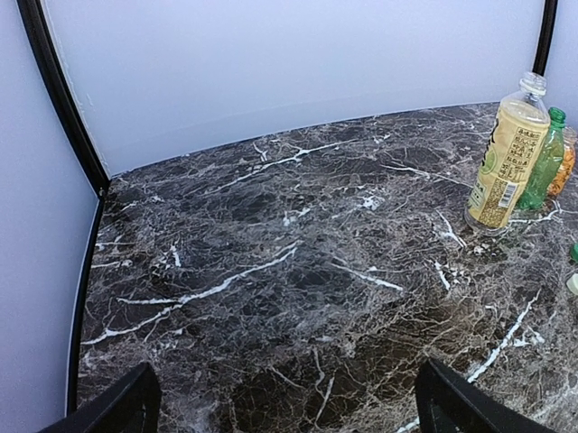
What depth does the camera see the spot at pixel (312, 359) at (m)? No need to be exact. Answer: 0.27 m
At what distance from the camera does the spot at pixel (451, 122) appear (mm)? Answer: 573 mm
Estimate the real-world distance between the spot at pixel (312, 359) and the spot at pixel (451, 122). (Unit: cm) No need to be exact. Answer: 56 cm
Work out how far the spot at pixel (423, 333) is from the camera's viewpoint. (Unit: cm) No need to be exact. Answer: 27 cm
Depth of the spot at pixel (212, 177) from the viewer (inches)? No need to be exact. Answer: 19 in
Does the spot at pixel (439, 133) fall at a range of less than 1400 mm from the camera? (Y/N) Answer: Y
